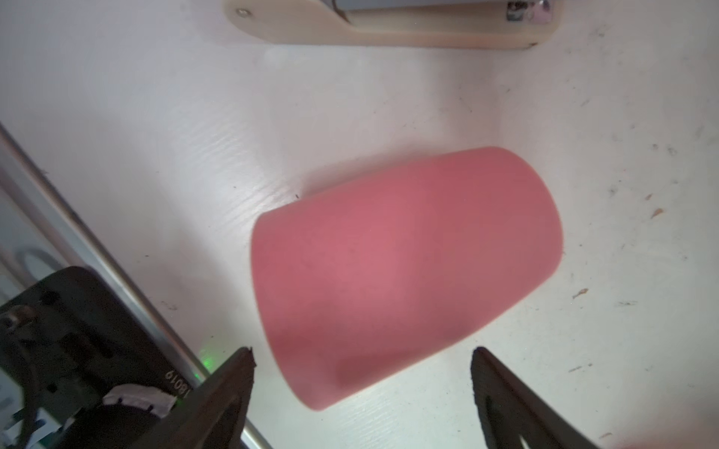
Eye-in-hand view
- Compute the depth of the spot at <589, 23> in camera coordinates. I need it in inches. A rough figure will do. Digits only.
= 5
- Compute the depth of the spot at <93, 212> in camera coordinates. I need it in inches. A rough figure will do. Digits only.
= 5
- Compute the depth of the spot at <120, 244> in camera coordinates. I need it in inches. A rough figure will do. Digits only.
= 6
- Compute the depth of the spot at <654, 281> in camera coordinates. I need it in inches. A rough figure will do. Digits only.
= 7
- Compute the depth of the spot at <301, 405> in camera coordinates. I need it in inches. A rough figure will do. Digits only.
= 7
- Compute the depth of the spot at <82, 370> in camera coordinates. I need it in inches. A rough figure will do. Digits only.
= 6
